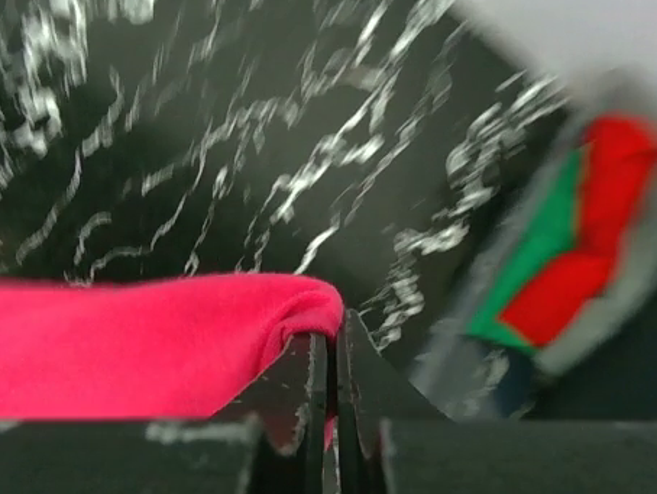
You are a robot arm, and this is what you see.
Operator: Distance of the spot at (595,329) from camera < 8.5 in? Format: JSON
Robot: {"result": false}
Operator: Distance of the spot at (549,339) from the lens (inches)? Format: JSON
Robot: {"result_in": 18.3}
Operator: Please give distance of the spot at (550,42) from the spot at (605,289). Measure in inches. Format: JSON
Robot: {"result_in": 9.5}
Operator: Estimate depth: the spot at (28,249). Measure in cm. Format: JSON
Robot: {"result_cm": 39.2}
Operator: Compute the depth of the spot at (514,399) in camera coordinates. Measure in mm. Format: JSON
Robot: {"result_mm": 501}
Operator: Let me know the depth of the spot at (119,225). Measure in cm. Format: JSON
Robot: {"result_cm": 41.4}
